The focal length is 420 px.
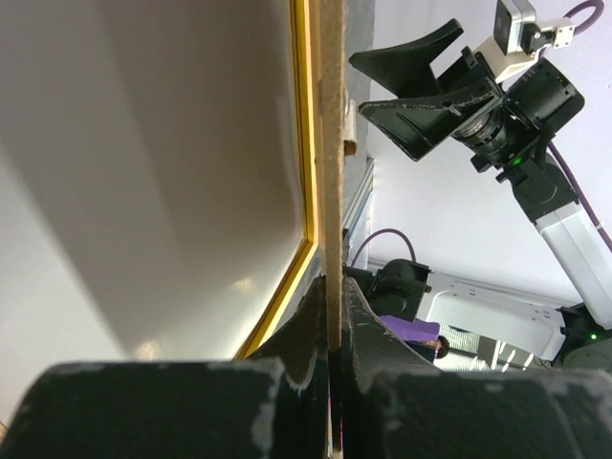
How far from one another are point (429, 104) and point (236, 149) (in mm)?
188

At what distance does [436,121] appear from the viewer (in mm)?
391

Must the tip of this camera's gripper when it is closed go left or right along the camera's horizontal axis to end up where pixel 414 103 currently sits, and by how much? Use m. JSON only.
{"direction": "right", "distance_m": 0.091}

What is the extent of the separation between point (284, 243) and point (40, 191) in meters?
0.28

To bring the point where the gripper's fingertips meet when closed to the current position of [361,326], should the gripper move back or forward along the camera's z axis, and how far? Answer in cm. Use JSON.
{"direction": "back", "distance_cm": 5.5}

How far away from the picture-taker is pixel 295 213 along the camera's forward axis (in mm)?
453

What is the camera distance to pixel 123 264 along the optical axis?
220 mm

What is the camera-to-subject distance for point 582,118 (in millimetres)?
645

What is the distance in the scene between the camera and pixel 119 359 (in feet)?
0.75

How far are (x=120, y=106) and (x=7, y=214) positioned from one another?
69 millimetres

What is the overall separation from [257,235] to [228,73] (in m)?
0.14

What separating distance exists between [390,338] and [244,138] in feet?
0.83

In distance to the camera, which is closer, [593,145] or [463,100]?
[463,100]

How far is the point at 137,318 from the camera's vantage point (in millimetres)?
238

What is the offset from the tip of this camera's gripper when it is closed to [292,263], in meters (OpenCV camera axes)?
(-0.025, 0.019, 0.313)

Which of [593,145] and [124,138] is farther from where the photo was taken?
[593,145]

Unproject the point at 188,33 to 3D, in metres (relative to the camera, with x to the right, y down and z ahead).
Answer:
(-0.064, -0.107, 0.233)

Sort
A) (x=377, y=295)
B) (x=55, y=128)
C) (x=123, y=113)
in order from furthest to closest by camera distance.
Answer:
1. (x=377, y=295)
2. (x=123, y=113)
3. (x=55, y=128)

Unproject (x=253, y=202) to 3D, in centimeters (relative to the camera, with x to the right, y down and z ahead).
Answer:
(-4.3, -2.3, 35.0)

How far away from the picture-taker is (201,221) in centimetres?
28.2

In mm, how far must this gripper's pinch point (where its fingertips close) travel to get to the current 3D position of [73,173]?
121

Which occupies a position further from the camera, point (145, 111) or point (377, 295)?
point (377, 295)

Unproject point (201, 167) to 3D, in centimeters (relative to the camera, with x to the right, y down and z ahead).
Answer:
(-6.6, -3.9, 27.0)

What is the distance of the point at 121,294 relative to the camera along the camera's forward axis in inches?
8.73

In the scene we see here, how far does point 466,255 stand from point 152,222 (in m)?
0.80

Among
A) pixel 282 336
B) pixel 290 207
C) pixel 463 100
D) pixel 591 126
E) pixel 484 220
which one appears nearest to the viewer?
pixel 282 336

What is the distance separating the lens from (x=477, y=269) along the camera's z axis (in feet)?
2.99
